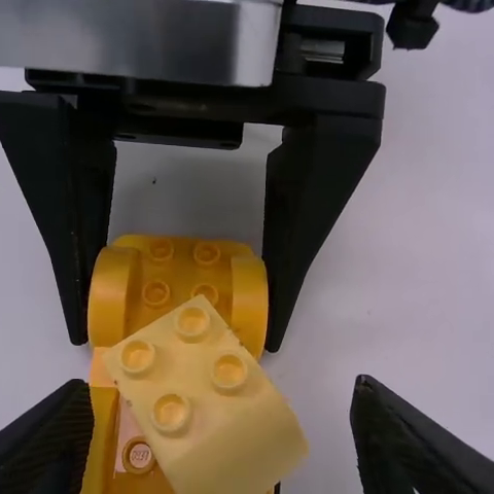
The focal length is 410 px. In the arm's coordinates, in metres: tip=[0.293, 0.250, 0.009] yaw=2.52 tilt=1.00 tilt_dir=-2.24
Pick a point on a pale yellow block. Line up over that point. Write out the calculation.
Pale yellow block: pixel (216, 417)
Going straight down, the gripper lands at: (219, 400)
Offset right in the picture ≈ -0.001 m
Offset up in the picture ≈ -0.003 m
Picture right, in the arm's axes = (cos(yaw), sin(yaw)) = (cos(2.52), sin(2.52)) = (-0.813, 0.582)
Picture up, in the arm's axes = (-sin(yaw), cos(yaw)) = (-0.582, -0.813)
Move = offset right × picture right + offset up × picture up = -0.001 × (-0.813, 0.582) + (-0.003) × (-0.582, -0.813) = (0.003, 0.002) m
Goal = tip + move = (0.293, 0.250) + (0.003, 0.002) = (0.296, 0.252) m
Distance to move = √(0.003² + 0.002²) = 0.004 m
Lined up before the move (within 0.02 m)? 0.004 < 0.02, so yes
